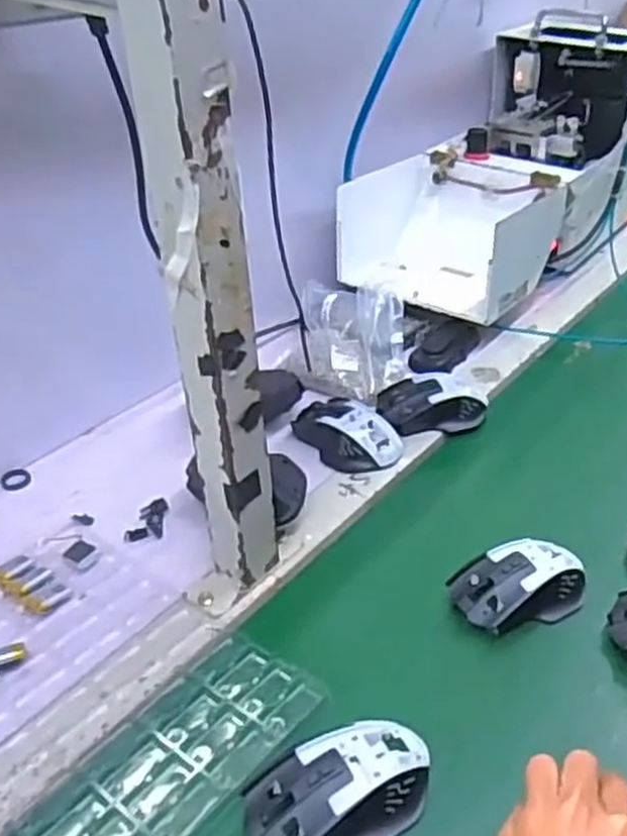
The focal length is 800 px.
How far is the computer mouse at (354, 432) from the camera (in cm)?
78.8
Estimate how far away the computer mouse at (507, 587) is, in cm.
63.6
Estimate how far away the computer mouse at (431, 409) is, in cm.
83.3
